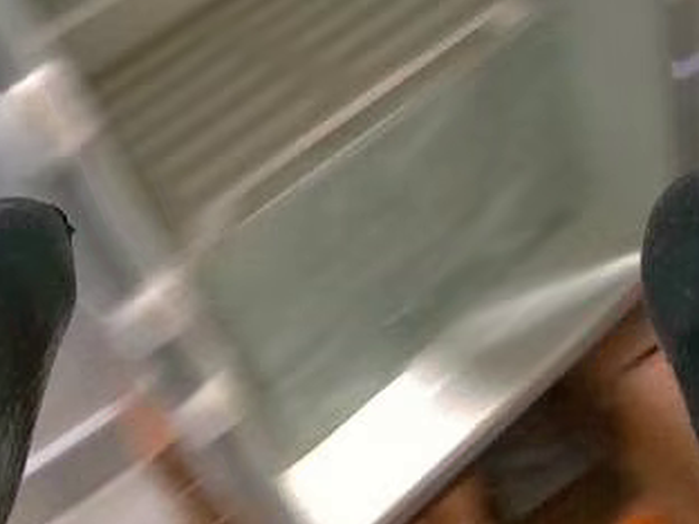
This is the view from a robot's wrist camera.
### is the spot at pixel 164,330 further away than 0.3 m from cam
A. Yes
B. No
A

### What distance is the spot at pixel 204,227 from the camera at?
A. 0.231 m
B. 0.371 m
C. 0.596 m
D. 0.143 m
C

### What's the camera depth reading for the spot at pixel 131,283?
A. 0.243 m
B. 0.470 m
C. 0.906 m
B

